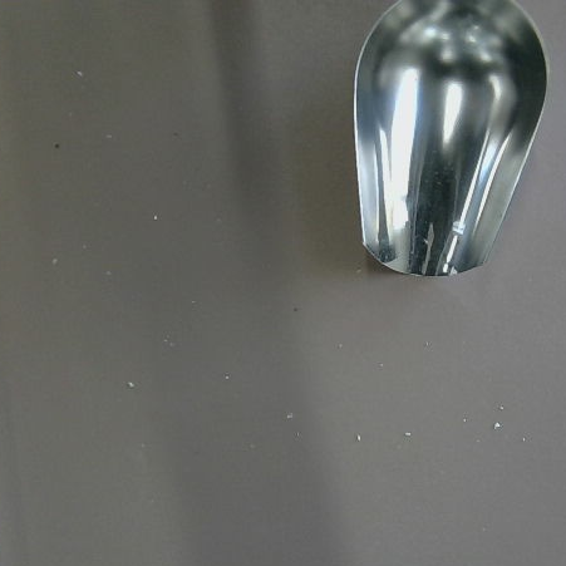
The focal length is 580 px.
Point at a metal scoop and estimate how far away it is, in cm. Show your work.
Position in the image: (451, 93)
Edge pixels: (357, 138), (532, 138)
Apparent size = 532 - 357 = 175 px
True size ≈ 8.9 cm
Distance = focal length × true size / apparent size = 580 × 8.9 / 175 = 29.5 cm
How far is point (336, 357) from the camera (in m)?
0.336
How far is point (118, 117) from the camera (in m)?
0.333
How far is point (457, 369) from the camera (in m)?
0.334
